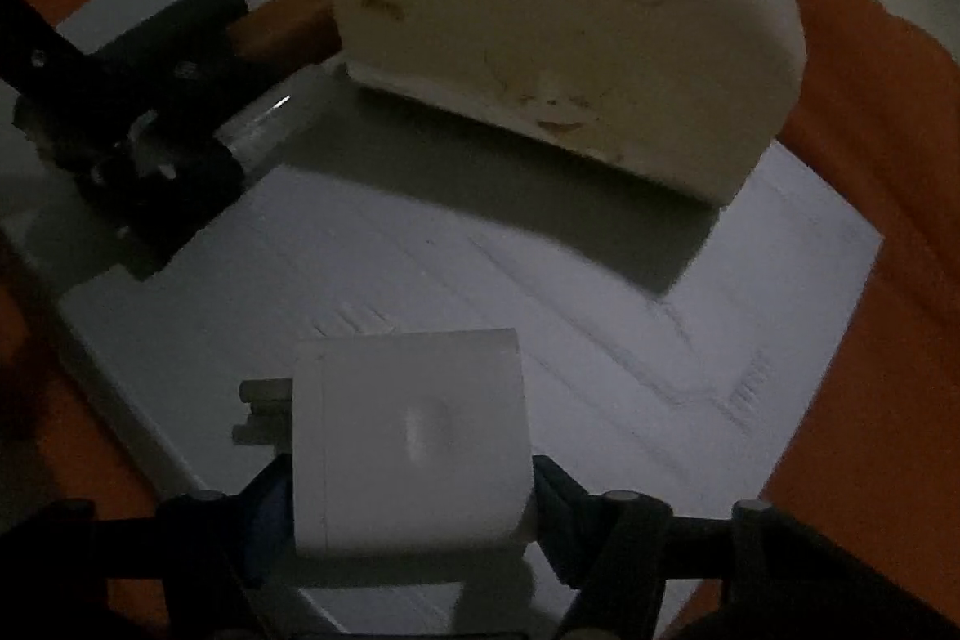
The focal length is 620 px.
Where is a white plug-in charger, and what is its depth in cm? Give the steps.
Location: (408, 429)
Endpoints: (293, 449), (528, 438)
Apparent size = √((528 − 293)² + (449 − 438)²) = 235 px
True size ≈ 5.1 cm
Distance from the camera = focal length × true size ÷ apparent size = 620 × 5.1 ÷ 235 = 13.5 cm
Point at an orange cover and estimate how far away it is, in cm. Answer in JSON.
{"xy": [926, 458], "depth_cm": 17.5}
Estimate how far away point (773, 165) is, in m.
0.192
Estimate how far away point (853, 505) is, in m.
0.171
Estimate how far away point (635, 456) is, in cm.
15.8
